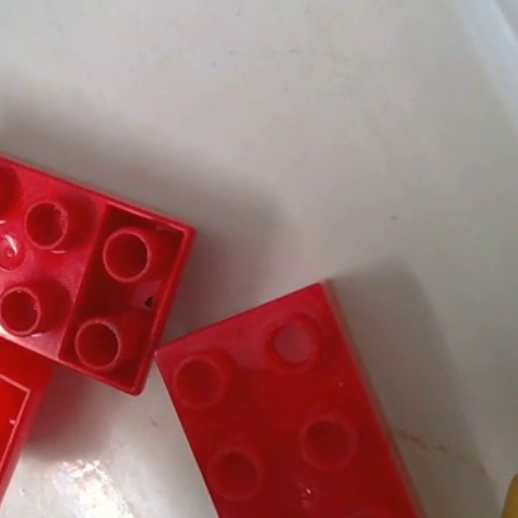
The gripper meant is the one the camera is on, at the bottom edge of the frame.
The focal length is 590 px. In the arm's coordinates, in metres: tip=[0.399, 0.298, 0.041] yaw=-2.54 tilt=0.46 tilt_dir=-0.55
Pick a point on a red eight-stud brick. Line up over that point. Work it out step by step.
Red eight-stud brick: at (310, 473)
Going straight down, the gripper lands at: (254, 488)
Offset right in the image ≈ 0.009 m
Offset up in the image ≈ 0.003 m
Image right, in the arm's axes = (cos(yaw), sin(yaw)) = (cos(-2.54), sin(-2.54)) = (-0.824, -0.566)
Image up, in the arm's axes = (-sin(yaw), cos(yaw)) = (0.566, -0.824)
Move = offset right · image right + offset up · image up = 0.009 · (-0.824, -0.566) + 0.003 · (0.566, -0.824) = (-0.006, -0.008) m
Target = tip + move = (0.399, 0.298) + (-0.006, -0.008) = (0.393, 0.290) m
Distance to move = √((-0.006)² + (-0.008)²) = 0.010 m
Lined up already (within 0.02 m)? 0.010 < 0.02, so yes
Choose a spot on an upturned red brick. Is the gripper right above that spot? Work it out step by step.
Upturned red brick: at (26, 252)
Going straight down, the gripper lands at: (254, 488)
Offset right in the image ≈ -0.043 m
Offset up in the image ≈ 0.040 m
Image right, in the arm's axes = (cos(yaw), sin(yaw)) = (cos(-2.54), sin(-2.54)) = (-0.824, -0.566)
Image up, in the arm's axes = (-sin(yaw), cos(yaw)) = (0.566, -0.824)
Move = offset right · image right + offset up · image up = -0.043 · (-0.824, -0.566) + 0.040 · (0.566, -0.824) = (0.058, -0.009) m
Target = tip + move = (0.399, 0.298) + (0.058, -0.009) = (0.457, 0.289) m
Distance to move = √(0.058² + (-0.009)²) = 0.059 m
Lined up (within 0.02 m)? 0.059 ≥ 0.02, so no
